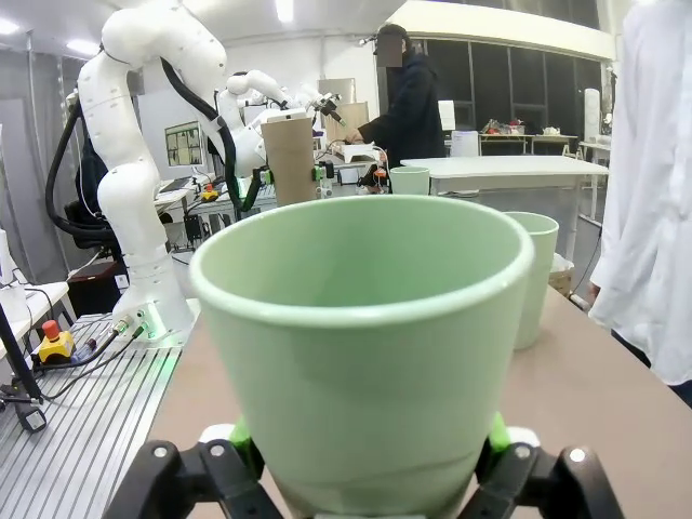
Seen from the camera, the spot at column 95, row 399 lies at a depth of 64.7 cm.
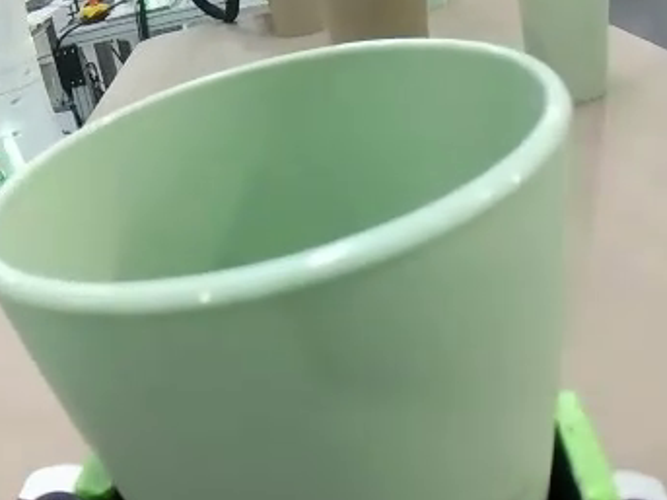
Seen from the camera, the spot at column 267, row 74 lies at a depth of 11.9 cm.
